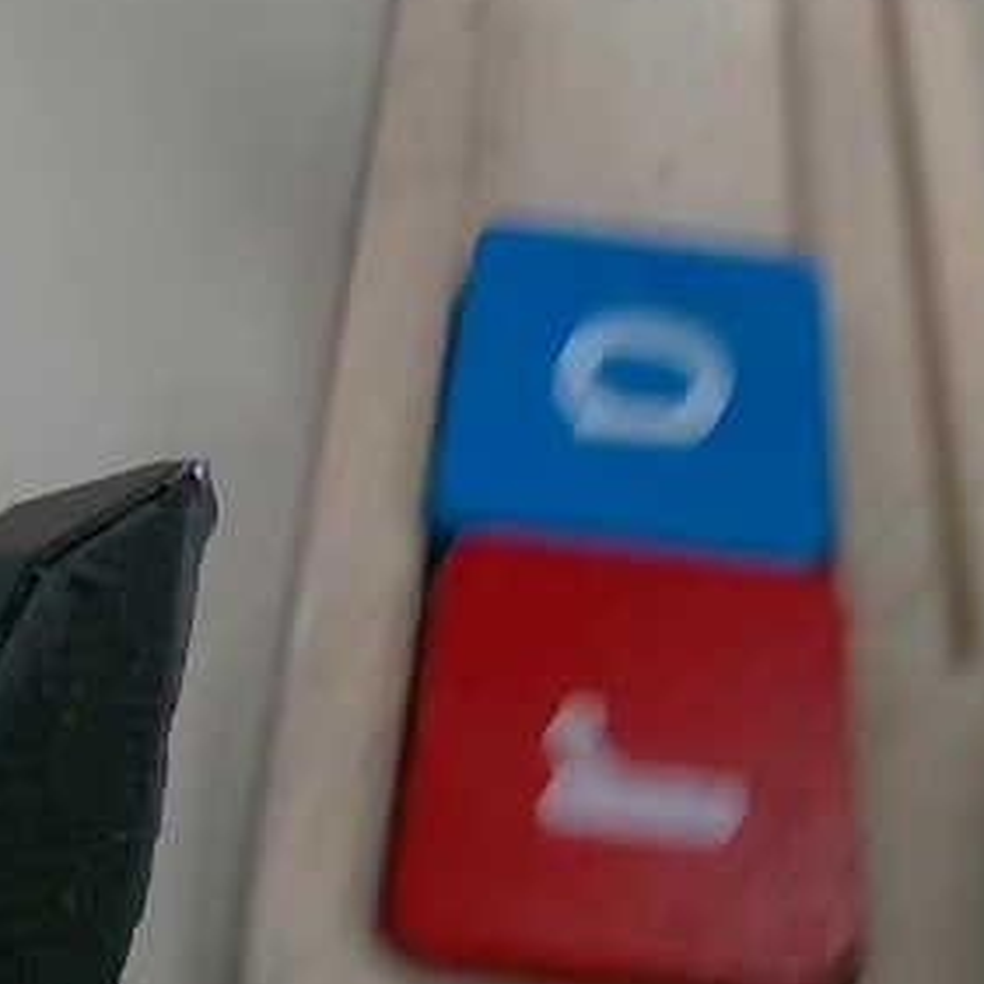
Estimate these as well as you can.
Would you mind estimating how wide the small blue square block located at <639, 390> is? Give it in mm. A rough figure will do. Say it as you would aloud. thirty-one millimetres
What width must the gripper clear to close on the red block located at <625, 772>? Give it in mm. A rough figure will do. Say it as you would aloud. thirty-one millimetres
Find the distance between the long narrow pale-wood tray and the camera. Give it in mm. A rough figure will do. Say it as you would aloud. one hundred fifty-one millimetres
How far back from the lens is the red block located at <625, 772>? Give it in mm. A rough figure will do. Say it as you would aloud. ninety-eight millimetres
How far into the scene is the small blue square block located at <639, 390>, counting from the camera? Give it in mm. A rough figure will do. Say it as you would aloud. one hundred fifteen millimetres
